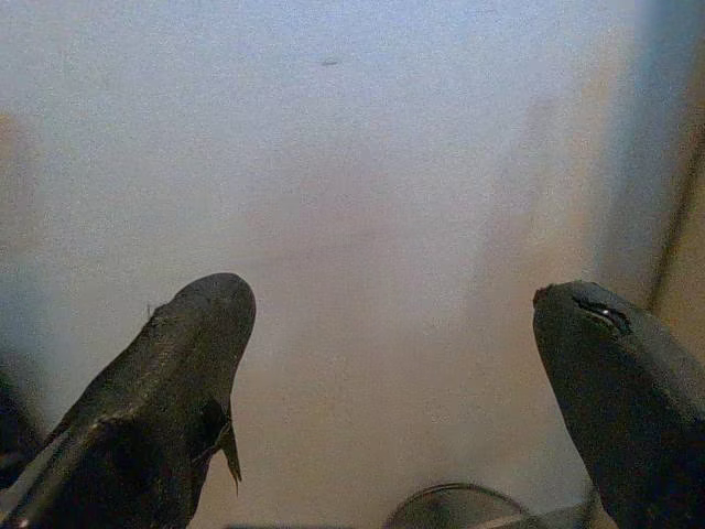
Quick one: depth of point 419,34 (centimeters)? 37.0 centimeters
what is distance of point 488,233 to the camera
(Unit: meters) 0.471 meters
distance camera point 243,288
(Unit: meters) 0.097 meters
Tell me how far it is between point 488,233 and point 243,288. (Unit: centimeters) 40.9 centimeters
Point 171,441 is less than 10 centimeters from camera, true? yep
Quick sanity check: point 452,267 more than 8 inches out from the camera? yep
